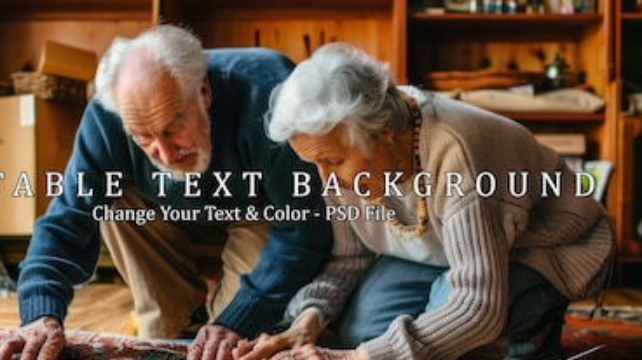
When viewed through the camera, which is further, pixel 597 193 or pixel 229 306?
pixel 597 193

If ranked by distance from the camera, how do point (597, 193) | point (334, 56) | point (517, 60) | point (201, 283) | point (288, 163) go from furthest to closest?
point (517, 60)
point (597, 193)
point (201, 283)
point (288, 163)
point (334, 56)

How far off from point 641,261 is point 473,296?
2239 millimetres

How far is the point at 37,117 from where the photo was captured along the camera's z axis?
3.18 metres

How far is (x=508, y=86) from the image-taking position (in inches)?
143

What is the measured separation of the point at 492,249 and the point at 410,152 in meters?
0.23

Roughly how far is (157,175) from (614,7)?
2.33 metres

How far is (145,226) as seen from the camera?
2.25m

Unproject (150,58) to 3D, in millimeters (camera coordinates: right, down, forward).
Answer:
(-333, -238, 1699)

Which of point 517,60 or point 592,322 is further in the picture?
point 517,60

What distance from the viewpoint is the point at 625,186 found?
3.52m

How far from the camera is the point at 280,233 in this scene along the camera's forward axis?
1.87m

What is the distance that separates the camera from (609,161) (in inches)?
139

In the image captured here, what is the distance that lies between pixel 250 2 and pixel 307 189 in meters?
2.22

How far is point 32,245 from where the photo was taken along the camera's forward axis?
181 cm

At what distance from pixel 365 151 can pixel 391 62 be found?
7.41 ft

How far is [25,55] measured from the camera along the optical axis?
399cm

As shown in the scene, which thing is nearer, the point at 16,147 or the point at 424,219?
the point at 424,219

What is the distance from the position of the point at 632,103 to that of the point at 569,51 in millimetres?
571

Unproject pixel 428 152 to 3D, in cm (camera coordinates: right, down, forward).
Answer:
(19, -5, 159)

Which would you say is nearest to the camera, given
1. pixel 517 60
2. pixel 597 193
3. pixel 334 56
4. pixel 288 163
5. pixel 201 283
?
pixel 334 56

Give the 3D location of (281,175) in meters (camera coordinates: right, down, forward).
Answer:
(-0.08, -0.01, 1.84)

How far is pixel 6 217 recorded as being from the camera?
10.7 feet
